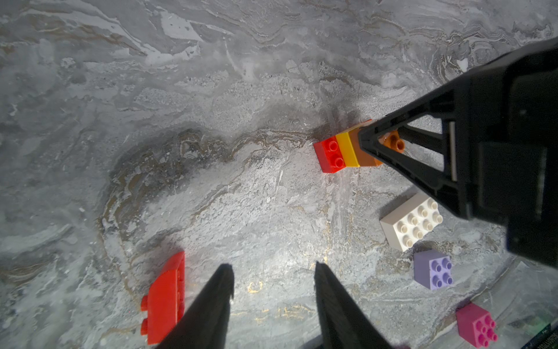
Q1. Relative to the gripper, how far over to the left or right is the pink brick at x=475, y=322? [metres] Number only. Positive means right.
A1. 0.244

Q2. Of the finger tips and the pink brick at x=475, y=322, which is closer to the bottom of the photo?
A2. the pink brick at x=475, y=322

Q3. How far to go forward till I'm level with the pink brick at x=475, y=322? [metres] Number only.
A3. 0.068

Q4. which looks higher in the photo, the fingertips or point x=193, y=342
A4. the fingertips

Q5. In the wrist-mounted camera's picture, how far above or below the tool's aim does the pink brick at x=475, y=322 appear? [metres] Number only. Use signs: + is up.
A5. -0.179

